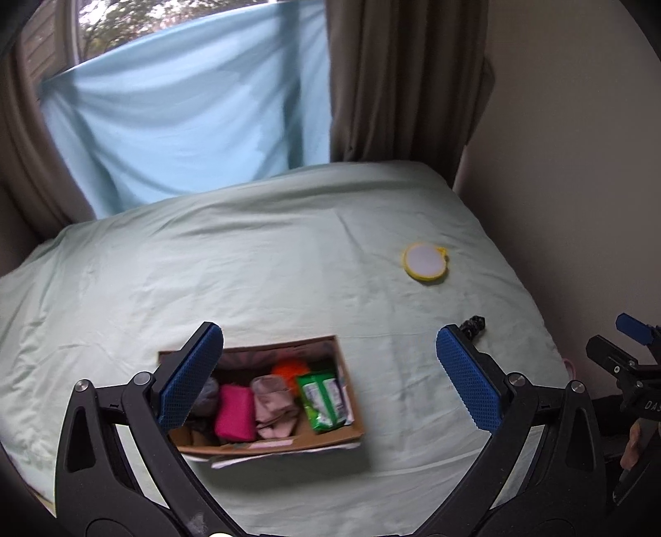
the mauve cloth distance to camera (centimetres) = 36
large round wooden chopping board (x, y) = Not visible.
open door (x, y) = Not in this picture.
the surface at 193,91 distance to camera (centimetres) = 67
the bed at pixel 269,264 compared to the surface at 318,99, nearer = bed at pixel 269,264
